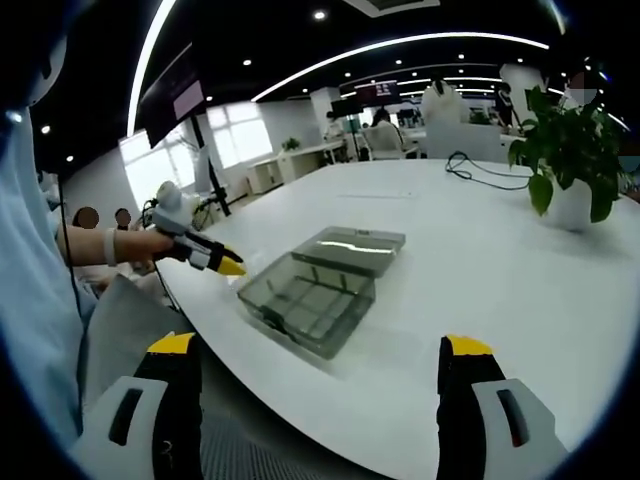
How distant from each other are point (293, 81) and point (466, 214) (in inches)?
230.41

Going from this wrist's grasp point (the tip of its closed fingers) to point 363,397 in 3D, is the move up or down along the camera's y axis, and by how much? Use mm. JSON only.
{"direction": "down", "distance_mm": 85}

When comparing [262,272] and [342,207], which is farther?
[342,207]

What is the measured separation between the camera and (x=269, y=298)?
0.325 m

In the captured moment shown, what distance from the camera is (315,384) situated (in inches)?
7.28

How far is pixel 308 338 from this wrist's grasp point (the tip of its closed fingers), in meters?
0.076

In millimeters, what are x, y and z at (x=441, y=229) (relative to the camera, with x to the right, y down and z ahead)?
(242, -29, 374)

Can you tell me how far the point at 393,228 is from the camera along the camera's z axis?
0.426 metres

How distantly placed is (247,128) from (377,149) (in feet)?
13.561

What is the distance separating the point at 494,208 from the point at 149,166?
5.260 metres

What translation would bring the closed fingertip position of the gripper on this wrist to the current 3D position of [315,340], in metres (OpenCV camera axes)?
(-0.009, 0.031, 0.062)

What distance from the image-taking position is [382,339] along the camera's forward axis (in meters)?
0.215

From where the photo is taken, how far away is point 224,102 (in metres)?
4.102

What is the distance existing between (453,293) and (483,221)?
9.36 inches

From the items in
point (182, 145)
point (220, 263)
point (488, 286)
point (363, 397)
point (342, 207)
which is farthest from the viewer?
point (182, 145)

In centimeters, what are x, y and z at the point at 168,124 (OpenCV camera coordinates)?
(-76.0, -59.8, 72.3)

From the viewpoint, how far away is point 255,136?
490.9 centimetres

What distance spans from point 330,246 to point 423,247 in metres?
0.166

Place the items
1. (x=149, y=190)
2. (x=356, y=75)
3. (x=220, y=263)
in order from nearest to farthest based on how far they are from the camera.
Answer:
(x=220, y=263) < (x=149, y=190) < (x=356, y=75)

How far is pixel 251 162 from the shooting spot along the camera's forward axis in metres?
5.006

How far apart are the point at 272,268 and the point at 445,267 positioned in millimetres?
271

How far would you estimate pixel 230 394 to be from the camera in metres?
0.191

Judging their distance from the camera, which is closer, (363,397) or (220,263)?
(363,397)

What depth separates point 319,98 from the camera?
4973 mm

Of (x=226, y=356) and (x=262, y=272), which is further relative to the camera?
(x=262, y=272)

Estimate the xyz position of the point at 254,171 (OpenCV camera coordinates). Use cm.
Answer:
(-157.3, -172.6, 464.6)

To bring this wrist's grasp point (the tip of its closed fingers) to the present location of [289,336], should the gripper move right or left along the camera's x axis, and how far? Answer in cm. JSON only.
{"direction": "left", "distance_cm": 4.1}
